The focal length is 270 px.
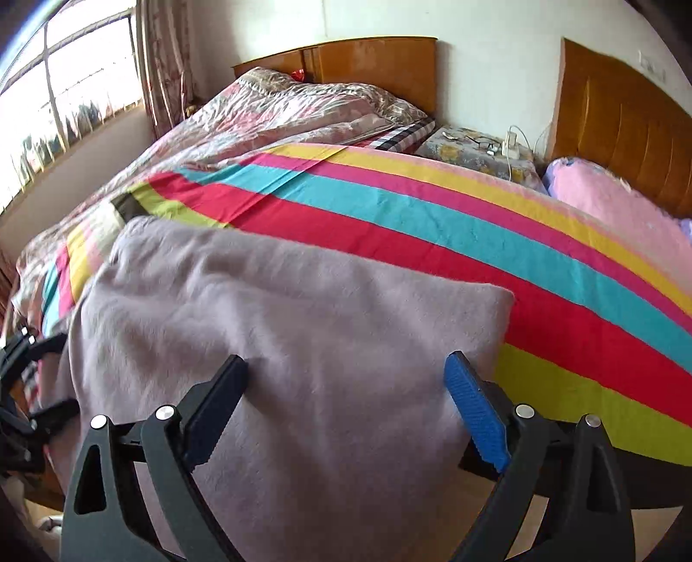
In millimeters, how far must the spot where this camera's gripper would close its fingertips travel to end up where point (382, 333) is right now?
21

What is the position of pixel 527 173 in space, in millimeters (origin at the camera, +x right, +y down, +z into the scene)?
(683, -430, 784)

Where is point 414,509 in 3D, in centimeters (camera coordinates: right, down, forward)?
(2.5, 8.7, 7.4)

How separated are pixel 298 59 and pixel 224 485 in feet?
6.133

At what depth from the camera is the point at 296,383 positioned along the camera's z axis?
0.104m

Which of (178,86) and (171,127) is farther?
(171,127)

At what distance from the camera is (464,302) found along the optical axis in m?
0.130

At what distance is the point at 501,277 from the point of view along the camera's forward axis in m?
0.195

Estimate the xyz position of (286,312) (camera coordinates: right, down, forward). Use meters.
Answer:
(-0.031, 0.013, 0.131)

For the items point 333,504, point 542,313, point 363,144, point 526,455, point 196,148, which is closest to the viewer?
point 526,455

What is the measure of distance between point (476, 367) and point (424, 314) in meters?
0.037

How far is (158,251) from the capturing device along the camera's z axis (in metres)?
0.164

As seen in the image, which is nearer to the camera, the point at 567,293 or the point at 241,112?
the point at 567,293

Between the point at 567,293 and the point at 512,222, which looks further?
the point at 512,222

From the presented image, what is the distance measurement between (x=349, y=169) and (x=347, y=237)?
0.481ft

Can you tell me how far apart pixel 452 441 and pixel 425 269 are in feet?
0.463

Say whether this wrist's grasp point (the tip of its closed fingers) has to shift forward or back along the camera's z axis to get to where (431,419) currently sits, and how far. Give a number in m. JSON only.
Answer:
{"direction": "back", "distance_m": 0.035}

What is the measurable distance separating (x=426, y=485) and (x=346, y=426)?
0.135 ft

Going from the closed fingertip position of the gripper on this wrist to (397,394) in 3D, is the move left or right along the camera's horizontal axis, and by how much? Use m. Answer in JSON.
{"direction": "right", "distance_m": 0.019}

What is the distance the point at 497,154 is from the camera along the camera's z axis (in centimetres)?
87.0

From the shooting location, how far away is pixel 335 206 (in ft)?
0.900

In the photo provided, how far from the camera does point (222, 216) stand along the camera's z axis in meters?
0.288

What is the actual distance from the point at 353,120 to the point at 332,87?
371 mm

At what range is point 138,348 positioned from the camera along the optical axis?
0.380ft

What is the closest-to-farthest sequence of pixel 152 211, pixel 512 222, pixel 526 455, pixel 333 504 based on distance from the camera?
pixel 526 455 < pixel 333 504 < pixel 512 222 < pixel 152 211

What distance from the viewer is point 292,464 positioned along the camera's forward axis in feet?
0.273

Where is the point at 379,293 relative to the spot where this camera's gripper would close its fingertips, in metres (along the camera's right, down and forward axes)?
(0.015, -0.032, 0.011)
